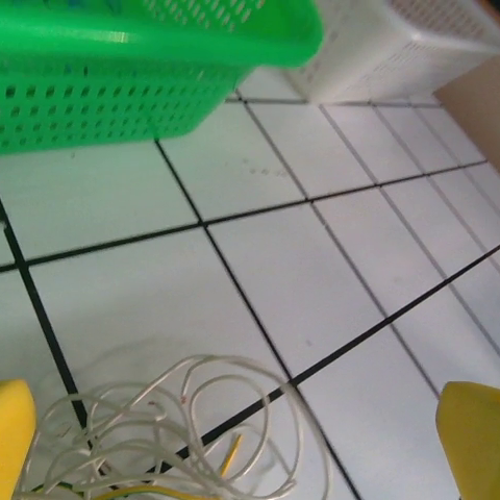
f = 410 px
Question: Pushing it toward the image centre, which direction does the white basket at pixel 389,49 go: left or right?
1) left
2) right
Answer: 1

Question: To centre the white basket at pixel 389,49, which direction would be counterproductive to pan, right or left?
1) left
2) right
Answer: 1

